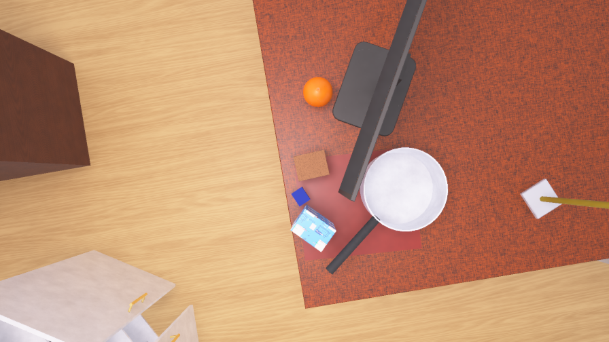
The block at (300, 196) has a depth from the camera of 115 cm.
Looking through the camera, the spot at (273, 195) is about 202 cm away.
The camera sees the spot at (219, 5) at a depth of 203 cm.
Relative to the box at (313, 228), the pot at (399, 195) is further back by 16 cm.
Along the camera's viewing axis, the monitor at (364, 87) is 117 cm out.
The spot at (413, 21) is at a depth of 72 cm.
